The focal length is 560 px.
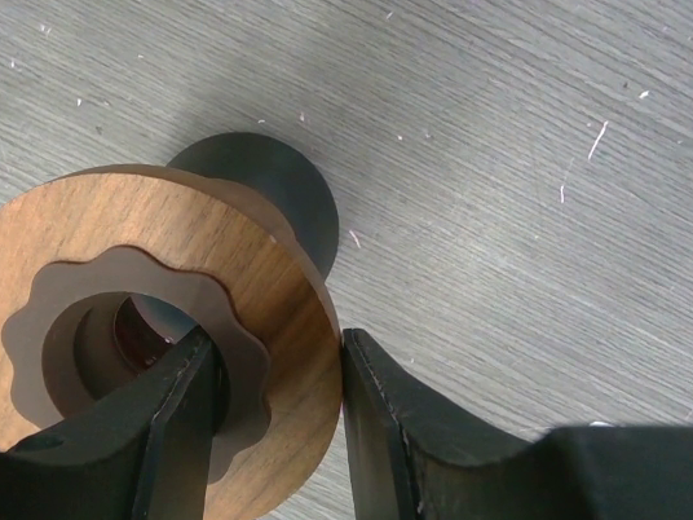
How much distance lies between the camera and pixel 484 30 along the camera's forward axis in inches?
9.57

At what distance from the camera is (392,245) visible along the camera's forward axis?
27.1 centimetres

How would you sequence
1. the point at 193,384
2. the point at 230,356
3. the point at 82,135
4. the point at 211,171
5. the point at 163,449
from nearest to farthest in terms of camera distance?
the point at 163,449 → the point at 193,384 → the point at 230,356 → the point at 211,171 → the point at 82,135

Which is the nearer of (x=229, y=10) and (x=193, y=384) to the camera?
(x=193, y=384)

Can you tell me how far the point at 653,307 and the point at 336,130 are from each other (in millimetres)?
172

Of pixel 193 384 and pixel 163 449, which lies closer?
pixel 163 449

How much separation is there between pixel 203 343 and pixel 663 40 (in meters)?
0.230

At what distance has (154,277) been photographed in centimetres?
12.0

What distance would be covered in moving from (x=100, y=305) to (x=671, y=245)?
250 millimetres

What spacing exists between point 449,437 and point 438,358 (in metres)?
0.216

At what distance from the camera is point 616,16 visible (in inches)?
9.53

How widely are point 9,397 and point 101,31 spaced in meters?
0.177

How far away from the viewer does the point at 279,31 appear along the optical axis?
242mm

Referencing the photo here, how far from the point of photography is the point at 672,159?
260 mm

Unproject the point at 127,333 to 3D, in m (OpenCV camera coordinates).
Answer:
(-0.064, 0.021, 0.156)

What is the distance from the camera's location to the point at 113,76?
0.246 meters

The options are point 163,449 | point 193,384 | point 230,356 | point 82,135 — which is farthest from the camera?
point 82,135

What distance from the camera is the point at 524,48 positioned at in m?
0.245

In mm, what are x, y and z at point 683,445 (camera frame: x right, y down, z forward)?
(20, 11, 35)

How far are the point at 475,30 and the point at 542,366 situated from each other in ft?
0.535

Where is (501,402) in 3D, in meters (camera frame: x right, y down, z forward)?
(0.079, 0.074, 0.296)

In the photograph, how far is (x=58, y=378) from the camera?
0.133m

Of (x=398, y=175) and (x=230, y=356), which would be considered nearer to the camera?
(x=230, y=356)
